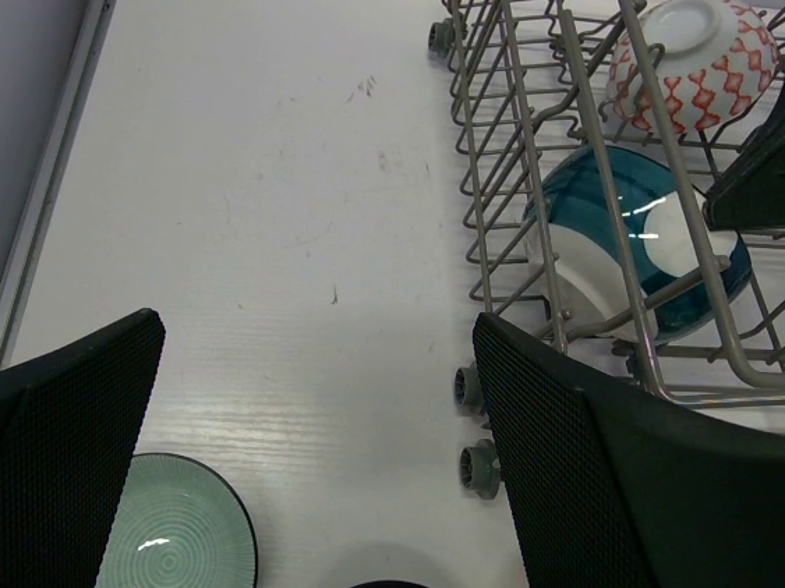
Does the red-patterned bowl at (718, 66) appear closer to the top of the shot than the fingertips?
yes
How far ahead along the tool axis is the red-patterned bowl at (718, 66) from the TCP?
11.0in
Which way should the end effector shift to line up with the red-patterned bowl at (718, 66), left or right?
right
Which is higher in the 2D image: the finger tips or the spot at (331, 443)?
the finger tips
